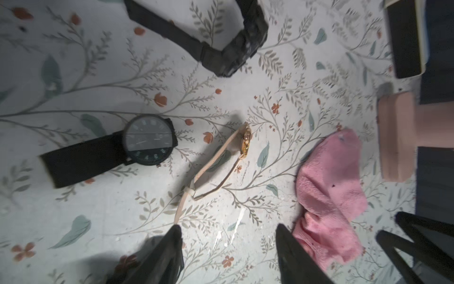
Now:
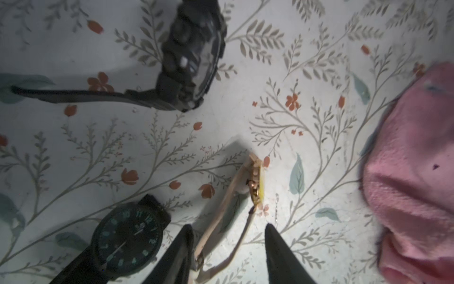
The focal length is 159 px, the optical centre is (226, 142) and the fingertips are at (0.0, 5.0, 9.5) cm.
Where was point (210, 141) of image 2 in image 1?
[222, 105]
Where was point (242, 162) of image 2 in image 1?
[236, 129]
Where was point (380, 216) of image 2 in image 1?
[301, 198]
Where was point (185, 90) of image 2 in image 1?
[237, 60]
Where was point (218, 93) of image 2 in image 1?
[237, 78]
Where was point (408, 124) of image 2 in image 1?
[327, 153]
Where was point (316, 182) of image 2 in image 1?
[272, 165]
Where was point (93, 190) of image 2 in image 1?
[129, 95]
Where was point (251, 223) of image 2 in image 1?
[230, 174]
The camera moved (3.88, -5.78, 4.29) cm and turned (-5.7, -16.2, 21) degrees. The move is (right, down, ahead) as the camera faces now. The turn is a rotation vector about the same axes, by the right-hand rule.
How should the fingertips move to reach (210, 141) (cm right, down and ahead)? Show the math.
In image 1: (222, 105)
Lens distortion: small
With the camera's turn undone = (222, 105) rotated by (5.7, 16.2, -21) degrees = (250, 83)
Disparity in y = 83 − 141 = -58 px
Pixels from centre = 83 − 142 = -59 px
Depth = (focal length × move down − pixels from centre × move ahead) / disparity = (159 × (-5.78) − (-59) × 4.29) / (-58) = (-919.02 − (-253.11)) / (-58) = -665.91 / (-58) = 11.5 cm
Right of the camera = (x − centre x) × depth / focal length = (210 − 226) × 11.5 / 159 = -1.2 cm
Down from the camera = (y − centre y) × depth / focal length = (141 − 142) × 11.5 / 159 = -0.1 cm
From the fingertips = (right, down, depth) − fingertips = (-1.2, -0.1, 11.5) − (0.0, 5.0, 9.5) = (-1.2, -5.1, 2.0) cm
If I closed now, would that point be between the fingertips? no
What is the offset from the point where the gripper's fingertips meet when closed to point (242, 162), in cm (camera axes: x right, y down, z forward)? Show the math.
In image 1: (236, 129)
Lens distortion: small
With the camera's turn undone = (236, 129) rotated by (5.7, 16.2, -21) degrees = (274, 100)
Disparity in y = 100 − 162 = -62 px
Pixels from centre = 100 − 142 = -42 px
Depth = (focal length × move down − pixels from centre × move ahead) / disparity = (159 × (-5.78) − (-42) × 4.29) / (-62) = (-919.02 − (-180.18)) / (-62) = -738.84 / (-62) = 11.9 cm
Right of the camera = (x − centre x) × depth / focal length = (242 − 226) × 11.9 / 159 = 1.2 cm
Down from the camera = (y − centre y) × depth / focal length = (162 − 142) × 11.9 / 159 = 1.5 cm
From the fingertips = (right, down, depth) − fingertips = (1.2, 1.5, 11.9) − (0.0, 5.0, 9.5) = (1.2, -3.5, 2.4) cm
If I closed now, would that point be between the fingertips? no
